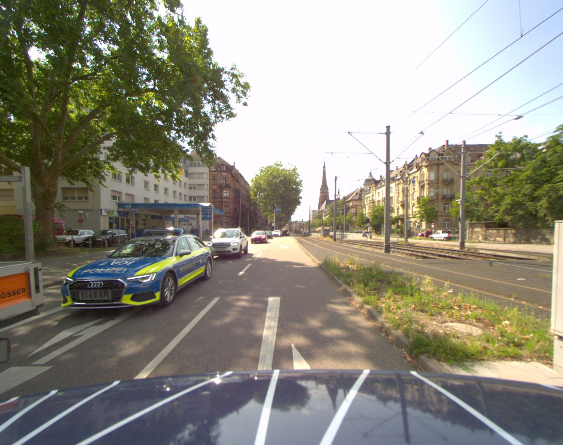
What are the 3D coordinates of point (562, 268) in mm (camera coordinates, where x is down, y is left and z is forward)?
(418, -2546, 2442)

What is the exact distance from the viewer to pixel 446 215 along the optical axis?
5984cm

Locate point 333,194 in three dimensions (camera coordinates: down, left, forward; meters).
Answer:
(-3.11, -5.84, 30.75)

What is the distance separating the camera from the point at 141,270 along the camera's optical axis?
16.7 feet

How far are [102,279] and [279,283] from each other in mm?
4710

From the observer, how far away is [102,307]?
171 inches

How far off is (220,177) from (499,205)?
5345 centimetres

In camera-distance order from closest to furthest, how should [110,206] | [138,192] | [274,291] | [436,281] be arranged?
[274,291], [436,281], [110,206], [138,192]

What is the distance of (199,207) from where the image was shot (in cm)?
3612

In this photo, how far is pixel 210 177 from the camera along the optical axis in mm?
65232

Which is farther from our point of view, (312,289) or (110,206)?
(110,206)

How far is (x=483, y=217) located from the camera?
3356 centimetres

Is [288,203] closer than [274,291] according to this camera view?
No

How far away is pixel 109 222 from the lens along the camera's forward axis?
34.1 metres

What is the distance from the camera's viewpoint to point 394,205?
80.0 m

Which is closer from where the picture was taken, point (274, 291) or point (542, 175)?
point (274, 291)

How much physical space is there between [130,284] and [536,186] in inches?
1508

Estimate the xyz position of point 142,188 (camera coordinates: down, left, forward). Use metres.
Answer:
(-5.32, 22.27, 42.37)

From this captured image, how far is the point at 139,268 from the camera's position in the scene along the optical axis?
17.2 ft

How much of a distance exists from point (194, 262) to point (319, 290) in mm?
3418

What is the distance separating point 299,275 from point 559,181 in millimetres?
33060

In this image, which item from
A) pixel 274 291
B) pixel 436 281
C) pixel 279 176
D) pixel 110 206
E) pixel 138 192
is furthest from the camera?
pixel 279 176

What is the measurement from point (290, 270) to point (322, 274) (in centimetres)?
141
